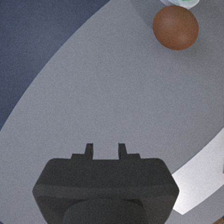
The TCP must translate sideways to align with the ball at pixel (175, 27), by 9.1 centimetres to the right.
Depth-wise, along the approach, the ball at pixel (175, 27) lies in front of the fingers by 4.2 centimetres.
